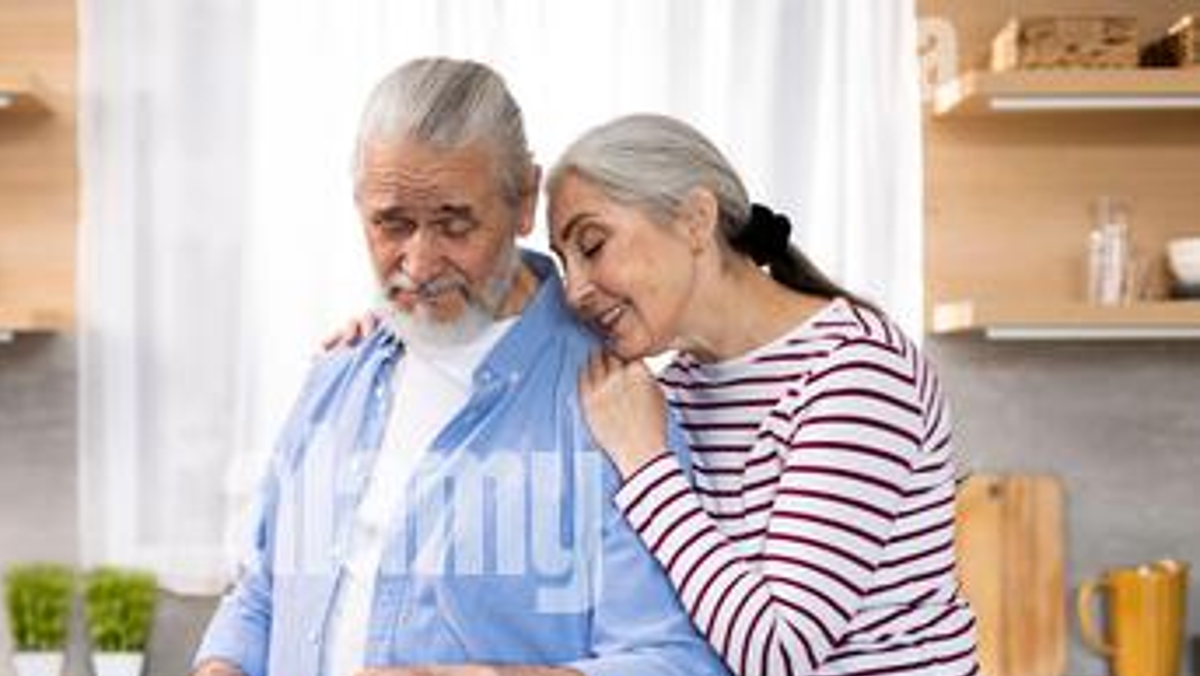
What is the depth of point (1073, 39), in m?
3.750
